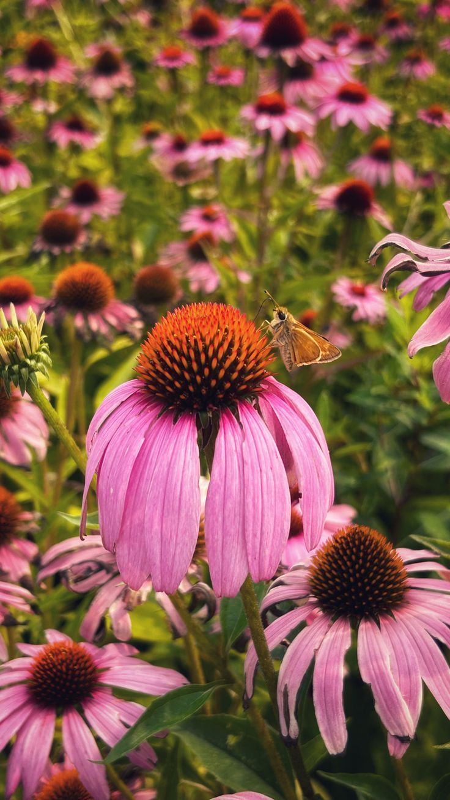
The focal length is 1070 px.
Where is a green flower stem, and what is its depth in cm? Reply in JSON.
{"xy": [57, 425], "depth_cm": 28.2}
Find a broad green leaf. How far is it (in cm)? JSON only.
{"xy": [164, 716], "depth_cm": 26.3}
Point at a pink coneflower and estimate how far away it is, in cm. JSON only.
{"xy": [170, 464], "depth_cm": 25.5}
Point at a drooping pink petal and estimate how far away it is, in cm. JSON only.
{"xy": [225, 510], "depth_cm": 24.9}
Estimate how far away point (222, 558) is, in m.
0.25
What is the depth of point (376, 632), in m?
0.28
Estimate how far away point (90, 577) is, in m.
0.34
